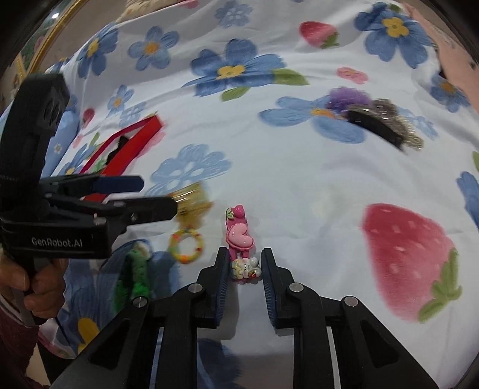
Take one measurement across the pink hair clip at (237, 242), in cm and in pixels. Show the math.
Physical size ≈ 1.8 cm
Edges: (229, 245), (253, 239)
Apparent size = √((253 - 229)² + (245 - 239)²) = 25 px
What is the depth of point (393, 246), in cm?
9.8
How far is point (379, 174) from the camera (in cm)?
14.2
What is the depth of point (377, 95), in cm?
25.7
